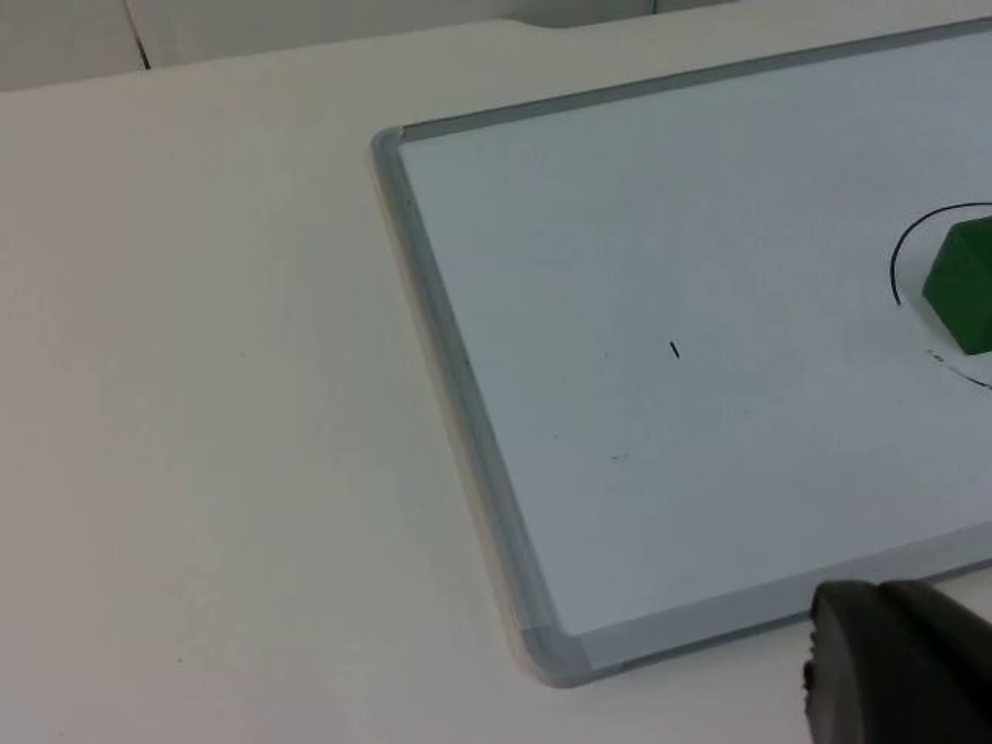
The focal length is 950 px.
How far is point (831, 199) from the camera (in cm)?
58.0
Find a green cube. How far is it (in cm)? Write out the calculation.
Pixel: (958, 282)
Edges: (957, 223), (957, 343)
Size in pixels = 343 − 223 = 120 px
Physical size ≈ 6.2 cm
Depth = focal length × physical size / size in pixels = 950 × 6.2 / 120 = 49.1 cm
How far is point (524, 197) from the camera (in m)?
0.588
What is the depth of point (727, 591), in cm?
41.6
